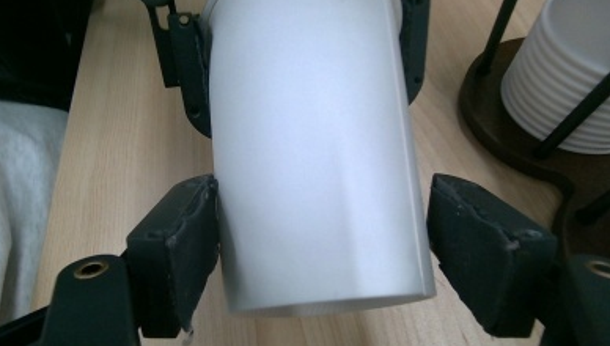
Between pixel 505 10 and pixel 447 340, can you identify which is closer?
pixel 447 340

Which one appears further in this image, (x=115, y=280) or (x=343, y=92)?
(x=343, y=92)

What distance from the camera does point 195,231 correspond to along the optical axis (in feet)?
0.244

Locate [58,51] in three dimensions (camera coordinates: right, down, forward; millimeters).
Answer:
(-207, -102, 280)

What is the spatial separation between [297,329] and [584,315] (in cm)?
12.7

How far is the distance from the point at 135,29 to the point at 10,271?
0.209 m

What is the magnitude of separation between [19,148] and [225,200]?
0.726ft

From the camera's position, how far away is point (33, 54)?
0.267 m

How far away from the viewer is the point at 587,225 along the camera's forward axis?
0.162 m

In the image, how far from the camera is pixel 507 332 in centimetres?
7.0

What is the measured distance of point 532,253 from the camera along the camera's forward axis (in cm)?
6.3

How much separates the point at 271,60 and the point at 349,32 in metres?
0.020

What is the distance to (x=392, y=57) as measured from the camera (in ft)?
0.287

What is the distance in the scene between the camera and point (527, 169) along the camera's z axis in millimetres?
186

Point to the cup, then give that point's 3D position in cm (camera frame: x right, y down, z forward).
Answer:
(308, 109), at (0.1, -1.4, 7.8)

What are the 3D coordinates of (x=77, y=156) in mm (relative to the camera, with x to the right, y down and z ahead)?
(-151, -11, 222)

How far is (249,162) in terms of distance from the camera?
80 millimetres

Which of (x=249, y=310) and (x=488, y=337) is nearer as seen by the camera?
(x=249, y=310)
